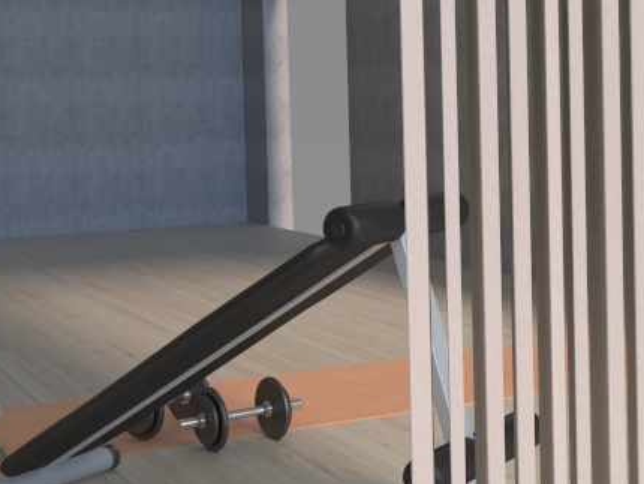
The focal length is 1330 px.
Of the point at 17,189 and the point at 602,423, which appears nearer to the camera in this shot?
the point at 602,423

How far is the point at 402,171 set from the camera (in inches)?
313

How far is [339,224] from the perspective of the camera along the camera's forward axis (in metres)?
2.46

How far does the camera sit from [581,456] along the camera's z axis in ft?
3.50

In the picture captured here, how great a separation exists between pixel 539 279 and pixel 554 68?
177 mm

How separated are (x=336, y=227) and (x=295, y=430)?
150cm

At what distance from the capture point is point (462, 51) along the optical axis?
719cm

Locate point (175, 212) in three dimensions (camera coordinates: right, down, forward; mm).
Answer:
(-1105, -231, 10125)

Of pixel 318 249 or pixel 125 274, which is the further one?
pixel 125 274

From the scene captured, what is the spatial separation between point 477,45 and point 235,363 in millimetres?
3911

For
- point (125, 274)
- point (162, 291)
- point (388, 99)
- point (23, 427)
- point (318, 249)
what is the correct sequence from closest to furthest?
point (318, 249), point (23, 427), point (162, 291), point (125, 274), point (388, 99)

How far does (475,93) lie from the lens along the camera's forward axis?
102 cm

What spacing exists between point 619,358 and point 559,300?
0.08 m

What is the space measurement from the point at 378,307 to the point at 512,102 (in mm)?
4988

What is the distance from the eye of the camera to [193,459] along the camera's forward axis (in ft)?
11.8

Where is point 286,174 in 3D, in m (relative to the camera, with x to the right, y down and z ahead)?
(-0.26, -0.51, 9.98)

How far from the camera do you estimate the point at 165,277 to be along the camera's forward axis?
721 centimetres

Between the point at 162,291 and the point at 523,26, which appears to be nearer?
the point at 523,26

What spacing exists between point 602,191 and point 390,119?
701cm

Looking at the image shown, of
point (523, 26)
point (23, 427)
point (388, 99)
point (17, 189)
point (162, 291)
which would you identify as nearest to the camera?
point (523, 26)

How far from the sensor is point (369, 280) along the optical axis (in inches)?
270

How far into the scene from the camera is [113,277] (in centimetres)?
727

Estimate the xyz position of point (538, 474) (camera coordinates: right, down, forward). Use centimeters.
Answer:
(54, 58, 334)
